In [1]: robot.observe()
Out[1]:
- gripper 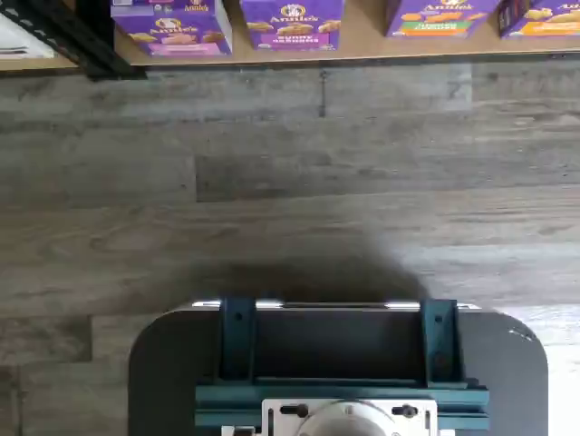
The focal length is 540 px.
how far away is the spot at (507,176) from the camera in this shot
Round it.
39 inches
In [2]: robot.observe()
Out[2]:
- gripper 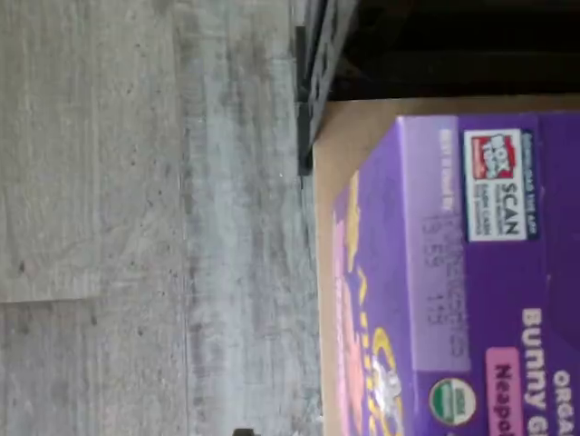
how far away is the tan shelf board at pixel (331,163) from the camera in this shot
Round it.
13 inches
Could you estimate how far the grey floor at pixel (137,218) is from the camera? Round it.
15 inches
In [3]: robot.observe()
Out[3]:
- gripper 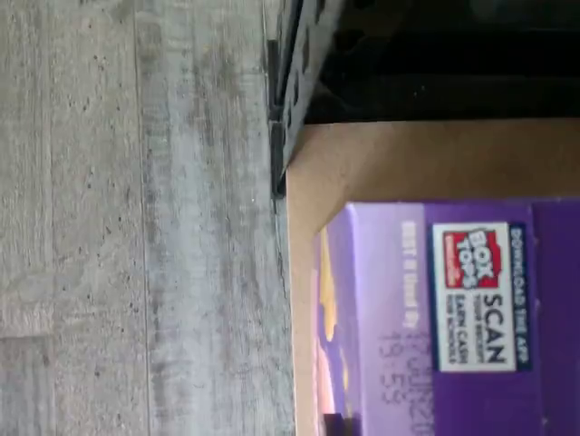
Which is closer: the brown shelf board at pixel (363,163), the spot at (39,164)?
the brown shelf board at pixel (363,163)
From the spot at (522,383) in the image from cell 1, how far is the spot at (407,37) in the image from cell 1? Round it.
22 inches
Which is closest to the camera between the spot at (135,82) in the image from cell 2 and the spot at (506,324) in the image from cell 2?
the spot at (506,324) in the image from cell 2
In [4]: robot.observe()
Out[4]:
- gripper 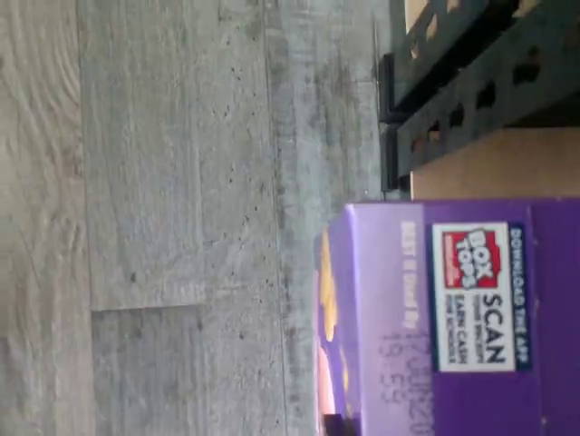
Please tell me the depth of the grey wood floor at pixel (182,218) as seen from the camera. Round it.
16 inches
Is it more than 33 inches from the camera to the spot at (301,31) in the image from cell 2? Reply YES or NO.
NO
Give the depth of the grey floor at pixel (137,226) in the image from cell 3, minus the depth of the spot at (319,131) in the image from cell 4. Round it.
-3 inches
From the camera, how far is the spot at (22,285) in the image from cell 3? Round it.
14 inches
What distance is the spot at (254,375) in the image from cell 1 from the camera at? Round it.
24 inches
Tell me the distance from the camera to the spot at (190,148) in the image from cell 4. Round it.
17 inches
